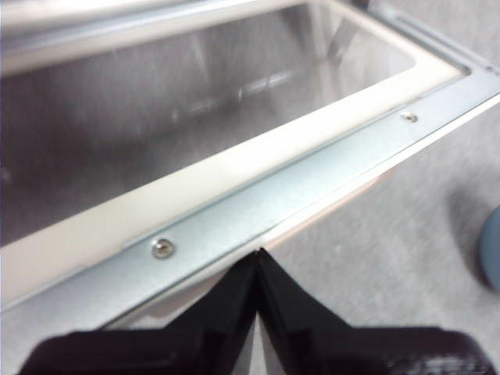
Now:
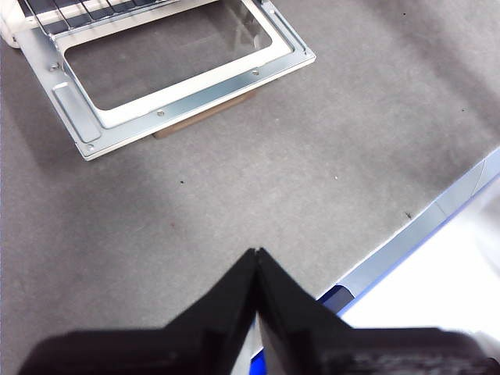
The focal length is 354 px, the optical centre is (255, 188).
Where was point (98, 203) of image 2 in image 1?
out of view
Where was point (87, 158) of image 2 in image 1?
out of view
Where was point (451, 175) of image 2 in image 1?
out of view
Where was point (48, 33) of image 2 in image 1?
out of view
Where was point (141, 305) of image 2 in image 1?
out of view
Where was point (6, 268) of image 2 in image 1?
out of view
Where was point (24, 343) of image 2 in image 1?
out of view
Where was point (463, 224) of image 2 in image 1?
out of view
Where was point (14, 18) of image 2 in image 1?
out of view
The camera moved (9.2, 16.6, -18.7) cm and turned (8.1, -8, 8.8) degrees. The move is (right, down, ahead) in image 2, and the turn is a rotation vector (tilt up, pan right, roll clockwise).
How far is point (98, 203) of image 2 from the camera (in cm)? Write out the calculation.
Same point in image 1: out of view, so can't triangulate
Depth by eye ≈ 36.2 cm
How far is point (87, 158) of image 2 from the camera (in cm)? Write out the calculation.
Same point in image 1: out of view, so can't triangulate
Depth by eye ≈ 33.4 cm
